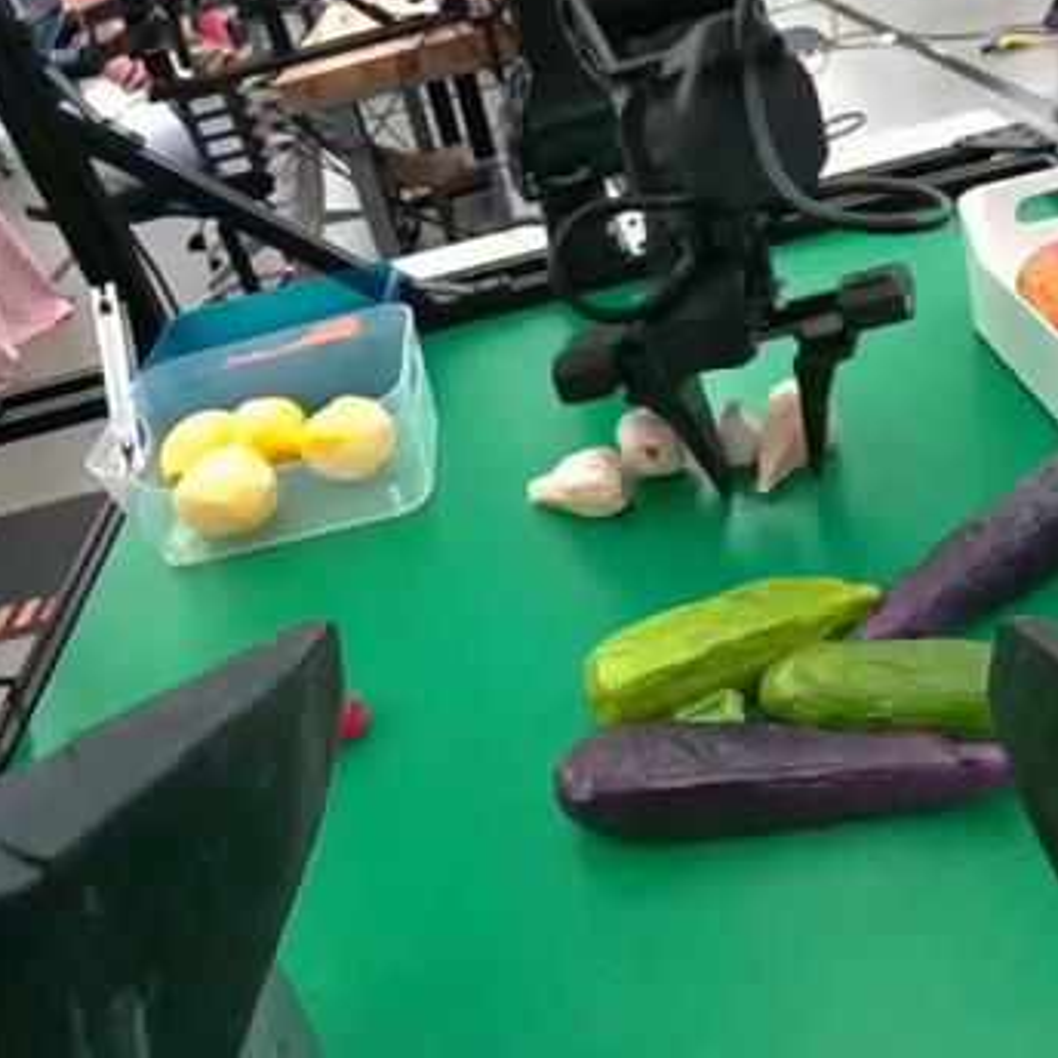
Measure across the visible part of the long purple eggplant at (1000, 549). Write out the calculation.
Physical size ≈ 3.8 cm
Opposite edges: (976, 517), (1029, 588)
Size in pixels = √((1029 − 976)² + (588 − 517)²) = 89 px
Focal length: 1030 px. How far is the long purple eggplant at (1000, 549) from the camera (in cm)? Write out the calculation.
Distance = focal length × physical size / size in pixels = 1030 × 3.8 / 89 = 44.0 cm
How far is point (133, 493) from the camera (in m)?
0.65
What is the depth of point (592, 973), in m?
0.36
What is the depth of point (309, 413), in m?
0.73
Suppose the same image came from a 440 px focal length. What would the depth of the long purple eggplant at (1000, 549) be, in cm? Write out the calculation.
Distance = focal length × physical size / size in pixels = 440 × 3.8 / 89 = 18.8 cm
